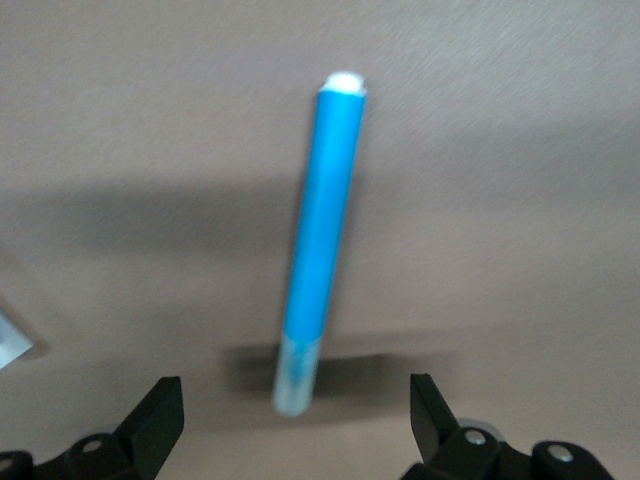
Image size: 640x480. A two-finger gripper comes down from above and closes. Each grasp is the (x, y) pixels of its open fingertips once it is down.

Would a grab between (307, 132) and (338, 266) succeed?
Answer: No

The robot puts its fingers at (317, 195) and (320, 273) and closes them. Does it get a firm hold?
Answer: No

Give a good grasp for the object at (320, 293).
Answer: [[265, 252], [362, 268]]

